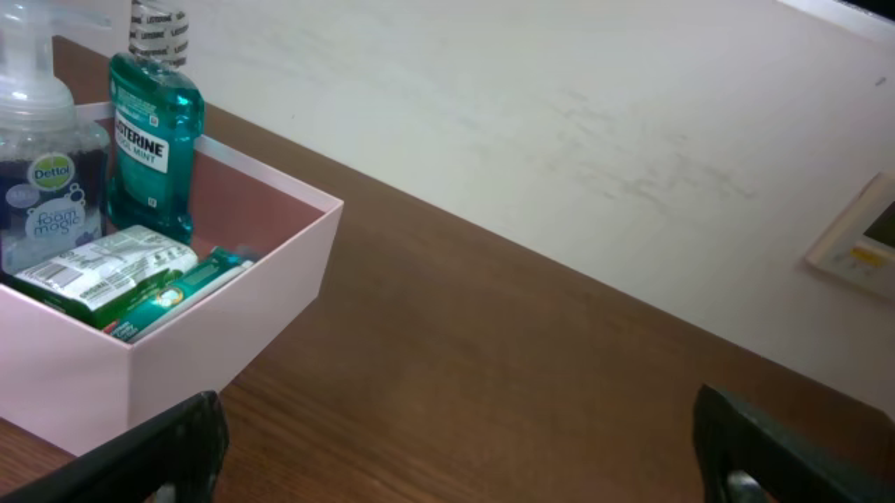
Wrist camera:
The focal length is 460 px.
What's the left-right, up-down, front-back correction to get the jaws on the teal bottle near x=157, y=98? (Unit: cm)
left: 18.9; up: 3.9; forward: 23.7
